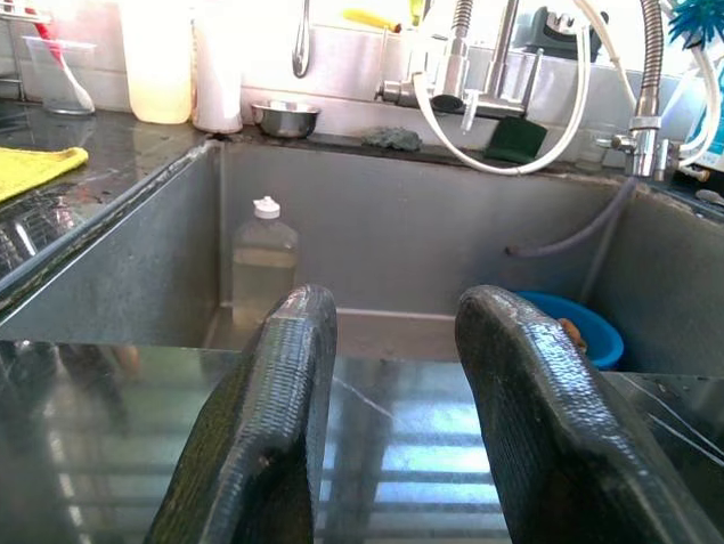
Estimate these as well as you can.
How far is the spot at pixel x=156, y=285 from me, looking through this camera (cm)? It's about 34.3 cm away.
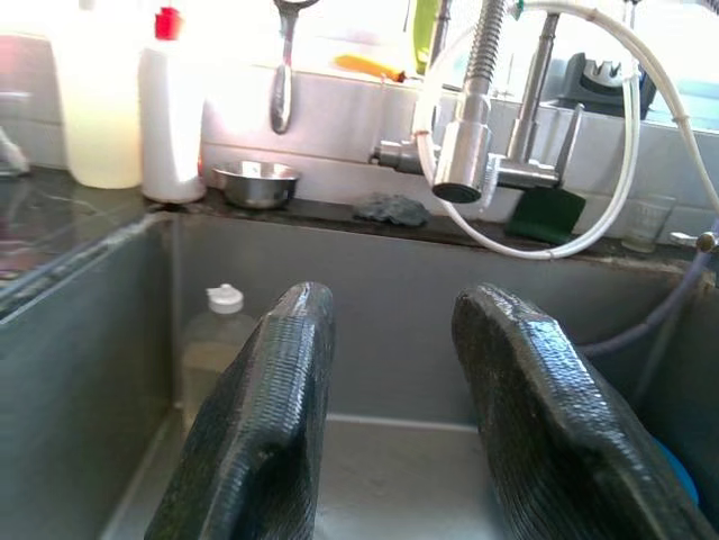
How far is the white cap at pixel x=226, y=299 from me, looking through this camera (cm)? It's about 39.1 cm away.
